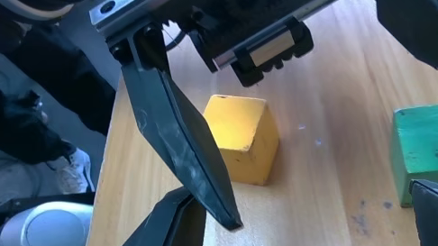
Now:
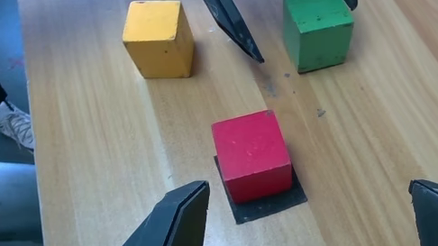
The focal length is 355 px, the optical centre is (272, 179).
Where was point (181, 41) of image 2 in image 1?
[260, 148]
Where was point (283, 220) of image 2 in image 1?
out of view
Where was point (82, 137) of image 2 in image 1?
hidden
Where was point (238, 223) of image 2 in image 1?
out of view
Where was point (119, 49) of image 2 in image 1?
hidden
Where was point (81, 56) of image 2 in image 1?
hidden
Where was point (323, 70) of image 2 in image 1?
hidden
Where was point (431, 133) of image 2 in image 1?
out of view
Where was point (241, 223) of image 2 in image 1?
out of view
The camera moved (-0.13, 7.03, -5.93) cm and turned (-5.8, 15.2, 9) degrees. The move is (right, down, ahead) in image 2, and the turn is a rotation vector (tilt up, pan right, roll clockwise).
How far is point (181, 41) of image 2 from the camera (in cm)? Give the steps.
Same point in image 1: (260, 148)
Lens distortion: small
Corrected for the turn = (260, 148) rotated by (5.8, -15.2, -9) degrees = (154, 119)
Disparity in y = 119 - 41 = 78 px
Pixels from centre = 119 - 179 = -60 px
Depth = (focal length · move down - pixels from centre · move ahead) / disparity = (355 · 7.03 - (-60) · (-5.93)) / 78 = (2495.65 - 355.8) / 78 = 2139.85 / 78 = 27.4 cm
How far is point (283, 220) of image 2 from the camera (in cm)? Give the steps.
Same point in image 1: out of view, so can't triangulate
Depth ≈ 23.7 cm
